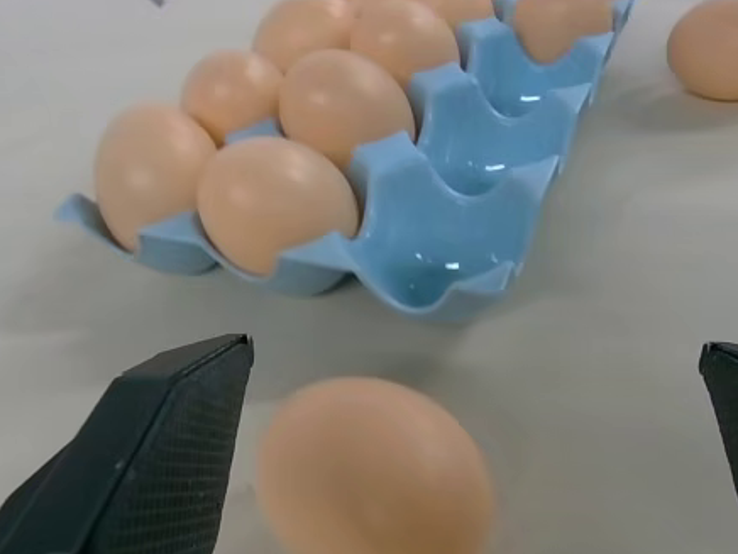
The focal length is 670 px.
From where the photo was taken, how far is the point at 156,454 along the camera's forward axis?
2.71 inches

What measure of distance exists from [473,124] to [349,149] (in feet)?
0.155

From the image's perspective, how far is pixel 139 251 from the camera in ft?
0.708

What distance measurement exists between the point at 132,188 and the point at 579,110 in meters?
0.146

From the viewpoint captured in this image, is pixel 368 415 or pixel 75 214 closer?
pixel 368 415

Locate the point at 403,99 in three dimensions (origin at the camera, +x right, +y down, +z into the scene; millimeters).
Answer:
(11, -57, 219)

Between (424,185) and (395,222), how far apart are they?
0.54 inches

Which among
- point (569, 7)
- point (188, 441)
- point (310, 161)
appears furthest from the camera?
point (569, 7)

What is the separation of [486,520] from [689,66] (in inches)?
8.93

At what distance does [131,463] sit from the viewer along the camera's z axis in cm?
6.5

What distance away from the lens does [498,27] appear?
265 millimetres

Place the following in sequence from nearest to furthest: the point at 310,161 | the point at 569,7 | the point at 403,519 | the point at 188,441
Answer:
the point at 188,441, the point at 403,519, the point at 310,161, the point at 569,7

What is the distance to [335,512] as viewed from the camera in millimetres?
118

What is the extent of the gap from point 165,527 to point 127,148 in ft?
0.551

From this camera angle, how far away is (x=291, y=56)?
9.80 inches

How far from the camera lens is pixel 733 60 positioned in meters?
0.254

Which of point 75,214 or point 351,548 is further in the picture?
point 75,214

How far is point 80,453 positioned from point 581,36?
0.843ft

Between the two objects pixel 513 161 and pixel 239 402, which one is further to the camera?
pixel 513 161

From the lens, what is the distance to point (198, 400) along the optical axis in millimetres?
82

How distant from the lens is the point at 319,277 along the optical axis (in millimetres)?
194

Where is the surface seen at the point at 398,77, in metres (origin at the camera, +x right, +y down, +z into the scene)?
(0.011, -0.071, 0.243)

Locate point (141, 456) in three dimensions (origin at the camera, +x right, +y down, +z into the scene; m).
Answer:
(-0.022, 0.018, 0.066)
